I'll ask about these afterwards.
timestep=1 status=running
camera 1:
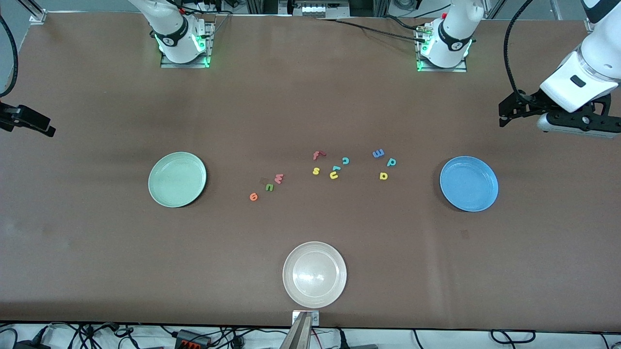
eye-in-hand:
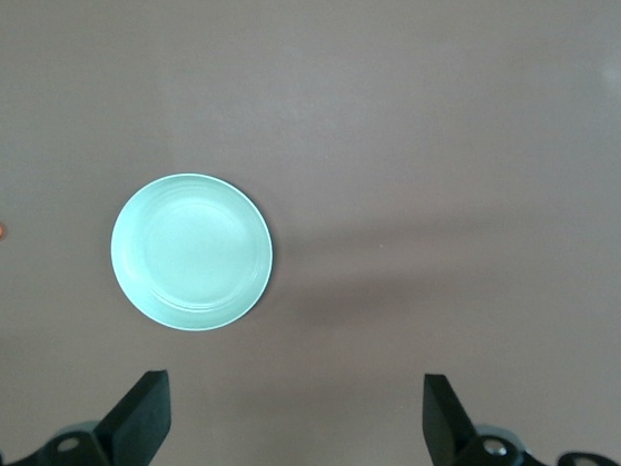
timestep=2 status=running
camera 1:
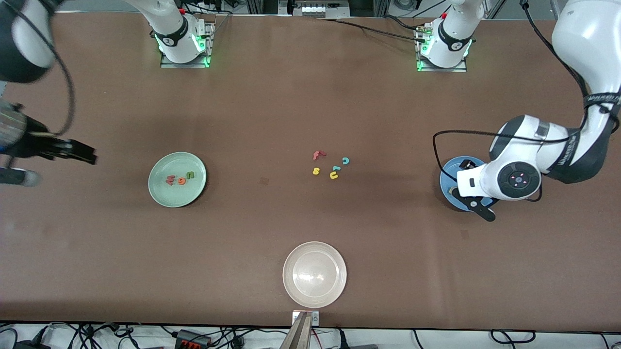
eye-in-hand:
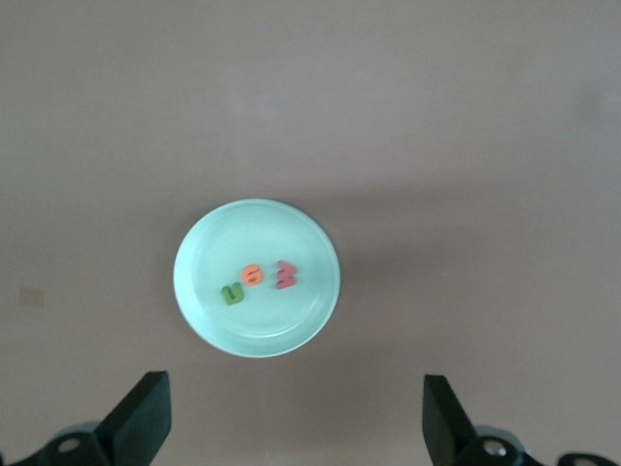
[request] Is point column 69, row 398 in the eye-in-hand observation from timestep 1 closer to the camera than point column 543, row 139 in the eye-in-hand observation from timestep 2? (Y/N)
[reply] N
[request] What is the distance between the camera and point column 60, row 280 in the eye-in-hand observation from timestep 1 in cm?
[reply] 57.6 centimeters
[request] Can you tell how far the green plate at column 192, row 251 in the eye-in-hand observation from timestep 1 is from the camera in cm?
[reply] 55.8 centimeters
